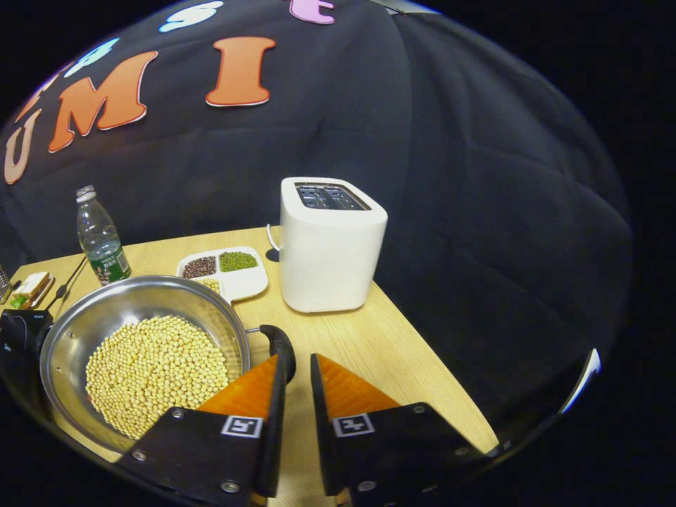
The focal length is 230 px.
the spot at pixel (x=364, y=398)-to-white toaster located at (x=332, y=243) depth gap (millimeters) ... 146
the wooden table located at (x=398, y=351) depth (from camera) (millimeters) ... 245
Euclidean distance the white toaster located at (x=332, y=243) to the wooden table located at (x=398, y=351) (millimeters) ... 169
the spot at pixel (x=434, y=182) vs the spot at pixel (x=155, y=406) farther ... spot at pixel (x=434, y=182)
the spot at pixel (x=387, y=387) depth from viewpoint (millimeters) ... 197
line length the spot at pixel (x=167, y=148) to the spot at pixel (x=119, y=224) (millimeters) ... 261
